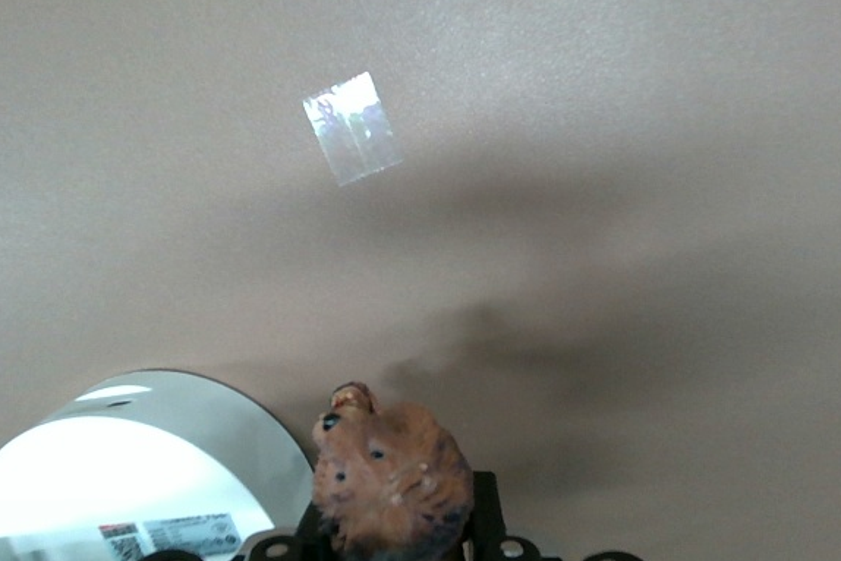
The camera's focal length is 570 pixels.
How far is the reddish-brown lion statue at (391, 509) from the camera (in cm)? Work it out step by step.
True size ≈ 3.2 cm
Edges: (318, 509), (472, 509)
Size in pixels = 472 − 318 = 154 px
Depth = focal length × true size ÷ size in pixels = 570 × 3.2 ÷ 154 = 11.8 cm
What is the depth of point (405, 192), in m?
0.18
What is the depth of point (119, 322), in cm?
20.8
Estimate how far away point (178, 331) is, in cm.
20.7
